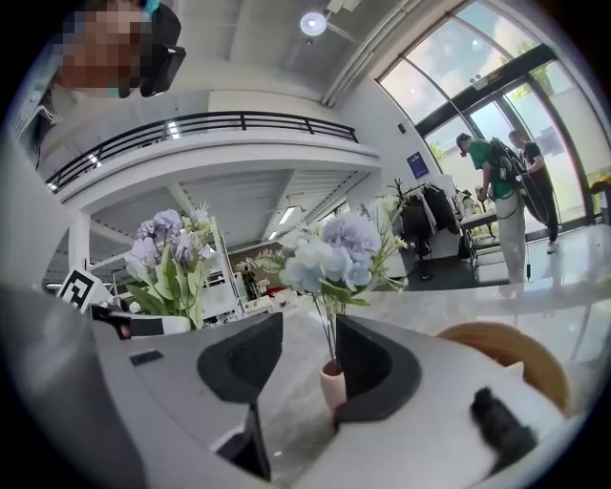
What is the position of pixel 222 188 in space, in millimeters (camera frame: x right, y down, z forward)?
(-1537, -1019, 2331)

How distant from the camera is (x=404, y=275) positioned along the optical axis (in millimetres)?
2496

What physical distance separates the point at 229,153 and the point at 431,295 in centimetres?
226.5

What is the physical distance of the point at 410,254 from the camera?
8.355ft

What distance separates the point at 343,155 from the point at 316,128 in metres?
0.99

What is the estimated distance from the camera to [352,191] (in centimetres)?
361.0

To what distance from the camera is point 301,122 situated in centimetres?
239.8

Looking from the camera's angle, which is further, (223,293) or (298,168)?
(298,168)

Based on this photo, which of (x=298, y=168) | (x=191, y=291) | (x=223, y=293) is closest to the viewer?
(x=191, y=291)

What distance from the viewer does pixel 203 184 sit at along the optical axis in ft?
6.60

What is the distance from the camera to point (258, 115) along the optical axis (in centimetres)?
206.5

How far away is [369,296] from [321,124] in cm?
353.5

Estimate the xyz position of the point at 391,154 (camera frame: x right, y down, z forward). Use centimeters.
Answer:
(177.9, -188.0, 246.6)

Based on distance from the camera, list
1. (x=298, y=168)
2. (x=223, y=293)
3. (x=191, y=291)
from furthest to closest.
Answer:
1. (x=298, y=168)
2. (x=223, y=293)
3. (x=191, y=291)

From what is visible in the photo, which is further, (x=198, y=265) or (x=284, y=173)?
(x=284, y=173)

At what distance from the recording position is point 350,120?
2.97 m

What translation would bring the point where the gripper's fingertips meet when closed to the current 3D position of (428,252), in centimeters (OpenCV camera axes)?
(191.1, 8.0, 176.0)

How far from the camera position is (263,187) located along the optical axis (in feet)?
9.13

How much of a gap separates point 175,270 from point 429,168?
3309 millimetres

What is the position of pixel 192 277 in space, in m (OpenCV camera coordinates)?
(-0.169, 0.049, 0.177)

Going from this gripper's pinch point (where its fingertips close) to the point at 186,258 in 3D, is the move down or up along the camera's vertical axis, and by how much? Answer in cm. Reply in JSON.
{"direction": "up", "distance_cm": 3.2}

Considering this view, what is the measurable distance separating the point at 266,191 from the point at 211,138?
1641 mm

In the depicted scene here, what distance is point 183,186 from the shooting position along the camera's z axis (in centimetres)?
182.5

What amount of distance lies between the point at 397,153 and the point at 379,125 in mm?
807

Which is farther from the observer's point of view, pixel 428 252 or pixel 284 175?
pixel 284 175

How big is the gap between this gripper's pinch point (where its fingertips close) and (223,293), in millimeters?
1768

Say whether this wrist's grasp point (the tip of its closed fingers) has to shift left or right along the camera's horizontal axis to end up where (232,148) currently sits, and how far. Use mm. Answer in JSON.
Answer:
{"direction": "left", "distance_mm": 959}
